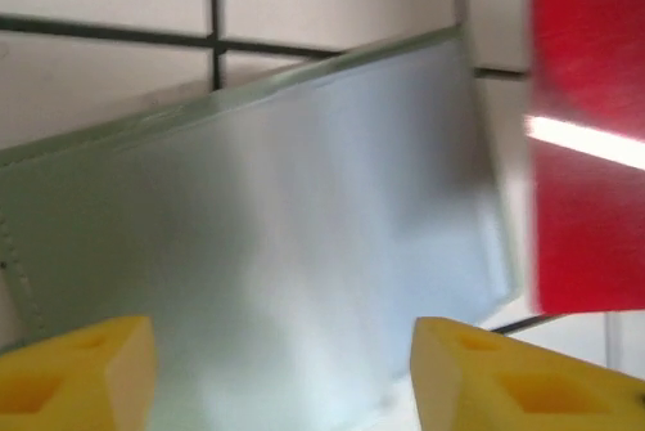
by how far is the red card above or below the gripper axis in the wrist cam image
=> 0.9in up relative to the gripper axis.
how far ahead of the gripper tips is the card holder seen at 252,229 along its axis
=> Approx. 1.6in.
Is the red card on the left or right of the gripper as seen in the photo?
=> Going by the photo, right.
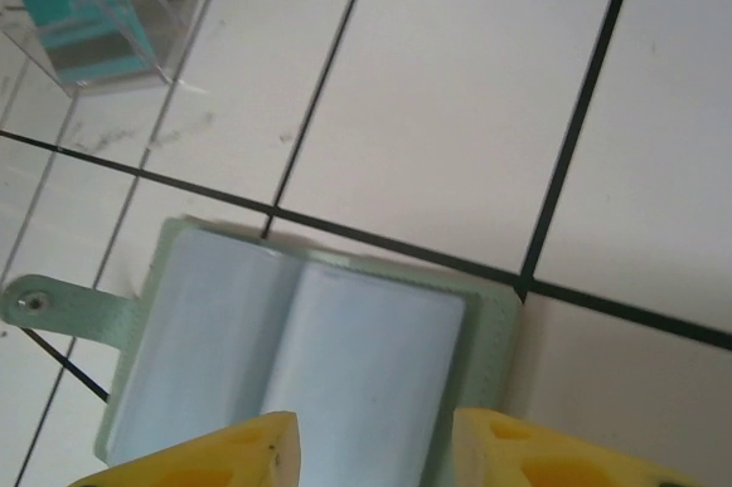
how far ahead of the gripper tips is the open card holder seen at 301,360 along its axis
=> Approx. 2.2in.
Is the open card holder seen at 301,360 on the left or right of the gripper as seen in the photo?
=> Going by the photo, left.
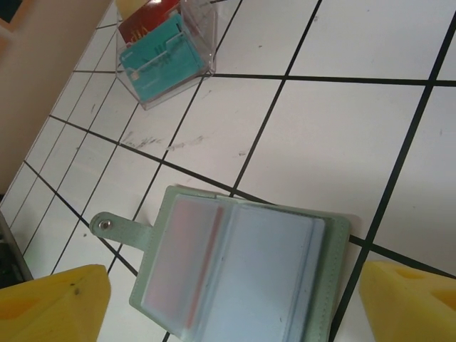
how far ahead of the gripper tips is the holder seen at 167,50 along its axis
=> Approx. 9.2in.
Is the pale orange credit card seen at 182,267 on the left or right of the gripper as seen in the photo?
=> Going by the photo, left.
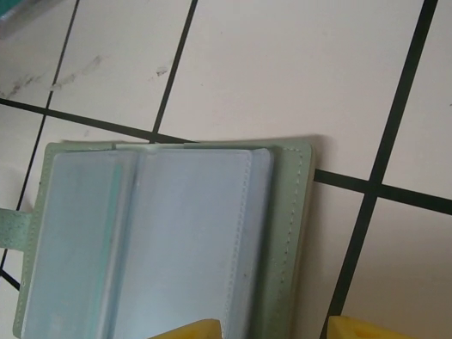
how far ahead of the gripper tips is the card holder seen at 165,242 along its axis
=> Approx. 1.6in.
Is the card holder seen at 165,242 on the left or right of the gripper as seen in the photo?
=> Going by the photo, left.
